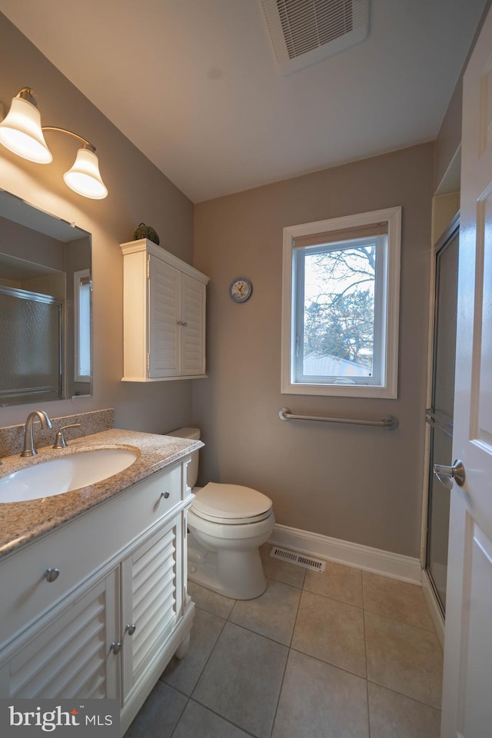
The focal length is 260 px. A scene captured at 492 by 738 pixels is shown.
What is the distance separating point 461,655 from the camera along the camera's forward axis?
2.14 ft

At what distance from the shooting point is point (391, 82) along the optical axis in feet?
3.65

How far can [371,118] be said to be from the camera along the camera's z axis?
4.16 ft

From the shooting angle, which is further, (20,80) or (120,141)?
(120,141)

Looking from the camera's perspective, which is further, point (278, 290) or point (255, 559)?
point (278, 290)

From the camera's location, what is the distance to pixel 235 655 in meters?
1.07

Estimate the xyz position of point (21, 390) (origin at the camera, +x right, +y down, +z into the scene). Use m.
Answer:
(-0.83, 0.08, 0.96)

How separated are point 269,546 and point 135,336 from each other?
5.20ft

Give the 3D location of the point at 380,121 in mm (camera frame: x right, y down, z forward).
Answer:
(666, -1220, 1282)

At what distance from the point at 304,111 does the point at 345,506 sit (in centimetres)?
212

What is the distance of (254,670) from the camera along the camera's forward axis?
1021mm

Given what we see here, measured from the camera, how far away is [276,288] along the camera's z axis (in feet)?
5.57

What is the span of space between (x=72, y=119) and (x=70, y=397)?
120cm

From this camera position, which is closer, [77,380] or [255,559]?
[77,380]

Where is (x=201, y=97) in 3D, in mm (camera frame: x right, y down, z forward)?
(-205, -1238, 1184)

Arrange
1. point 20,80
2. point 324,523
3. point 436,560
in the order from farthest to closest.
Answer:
point 324,523 → point 436,560 → point 20,80

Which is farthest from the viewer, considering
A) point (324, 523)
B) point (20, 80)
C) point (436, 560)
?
point (324, 523)

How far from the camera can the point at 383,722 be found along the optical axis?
2.90ft

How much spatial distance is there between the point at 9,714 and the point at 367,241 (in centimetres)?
216

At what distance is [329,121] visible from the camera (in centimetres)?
129

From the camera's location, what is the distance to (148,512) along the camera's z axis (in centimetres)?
84

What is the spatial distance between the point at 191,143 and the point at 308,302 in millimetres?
1105

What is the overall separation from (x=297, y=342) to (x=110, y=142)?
4.80ft
